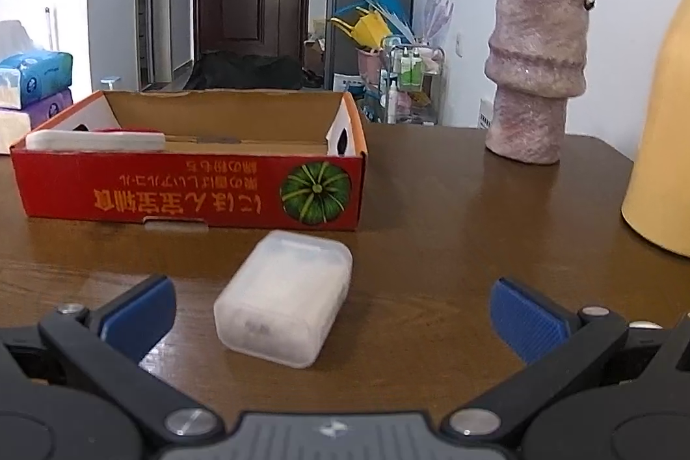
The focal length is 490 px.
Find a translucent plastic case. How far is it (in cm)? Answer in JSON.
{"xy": [285, 295], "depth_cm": 27.5}
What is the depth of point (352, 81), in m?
3.017
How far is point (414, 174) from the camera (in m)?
0.551
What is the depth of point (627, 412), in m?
0.052
